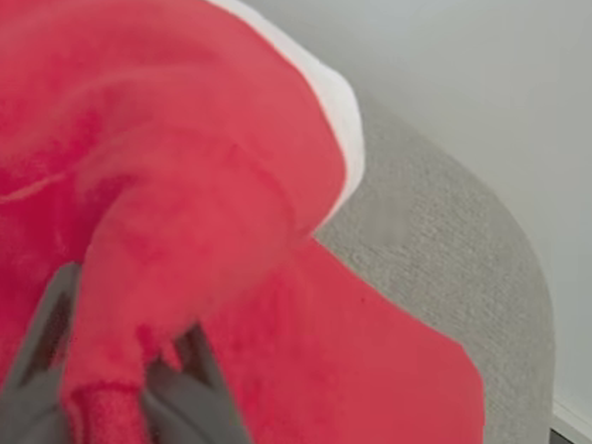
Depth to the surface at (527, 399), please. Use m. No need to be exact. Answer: 0.35 metres
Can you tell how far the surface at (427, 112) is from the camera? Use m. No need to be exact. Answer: 0.50 metres
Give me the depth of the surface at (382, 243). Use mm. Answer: 318 millimetres
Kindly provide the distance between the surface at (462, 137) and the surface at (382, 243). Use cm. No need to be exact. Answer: 21 centimetres
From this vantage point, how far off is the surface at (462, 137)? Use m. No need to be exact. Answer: 0.51 metres
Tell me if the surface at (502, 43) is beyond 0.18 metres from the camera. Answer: Yep
